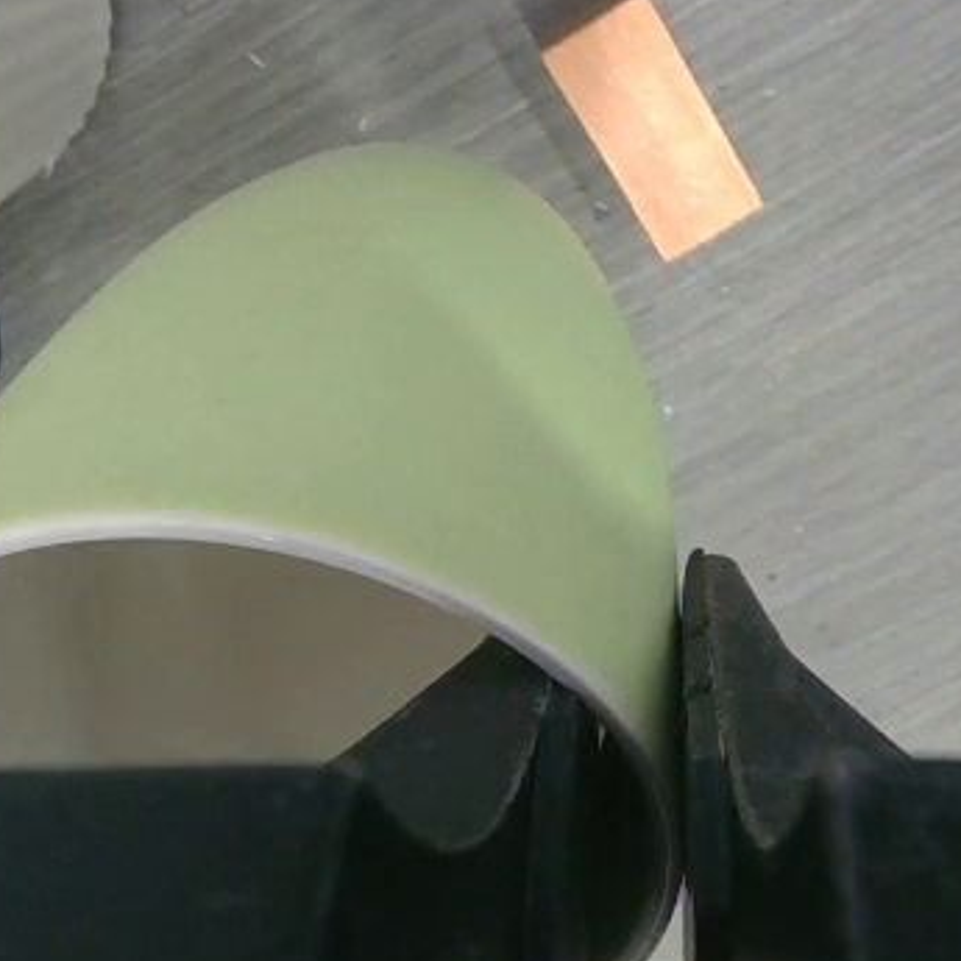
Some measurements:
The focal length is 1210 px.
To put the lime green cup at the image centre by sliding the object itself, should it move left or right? right
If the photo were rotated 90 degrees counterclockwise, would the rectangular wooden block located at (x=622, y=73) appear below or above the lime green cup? above
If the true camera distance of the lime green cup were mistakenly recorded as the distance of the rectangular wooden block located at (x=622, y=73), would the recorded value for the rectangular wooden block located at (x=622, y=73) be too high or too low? too low
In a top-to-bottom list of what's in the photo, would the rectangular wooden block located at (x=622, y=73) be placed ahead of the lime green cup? yes
